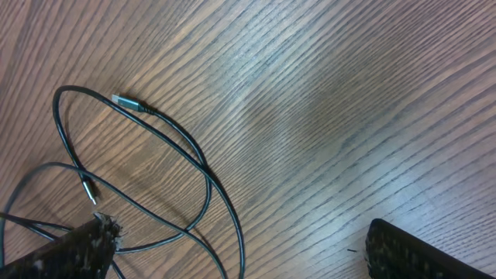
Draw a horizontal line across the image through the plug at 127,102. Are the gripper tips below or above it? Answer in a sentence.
The gripper tips appear below the plug at 127,102 in the image.
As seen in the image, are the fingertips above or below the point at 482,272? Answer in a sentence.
The fingertips appear above the point at 482,272 in the image.
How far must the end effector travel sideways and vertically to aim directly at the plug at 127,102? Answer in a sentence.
In its own frame, the gripper should go toward the plug at 127,102 by 0.115 meters to the left and 0.002 meters up.
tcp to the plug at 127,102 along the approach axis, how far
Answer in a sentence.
In the gripper's forward direction, the gap from the tips to the plug at 127,102 measures 0.160 meters.
